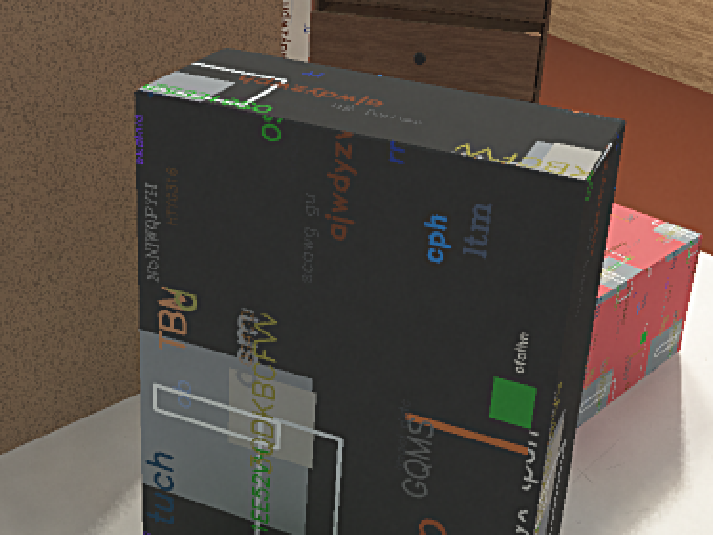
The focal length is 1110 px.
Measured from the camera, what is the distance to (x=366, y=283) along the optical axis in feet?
1.144

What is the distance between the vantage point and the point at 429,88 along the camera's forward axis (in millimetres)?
372

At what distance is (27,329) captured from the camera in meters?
0.498

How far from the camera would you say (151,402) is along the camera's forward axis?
40.6cm

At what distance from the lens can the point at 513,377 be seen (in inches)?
13.44

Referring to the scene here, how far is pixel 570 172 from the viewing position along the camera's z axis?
31.1cm

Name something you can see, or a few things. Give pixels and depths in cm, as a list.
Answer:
- box (369, 348): 35.8 cm

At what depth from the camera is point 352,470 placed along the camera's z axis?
38.1cm
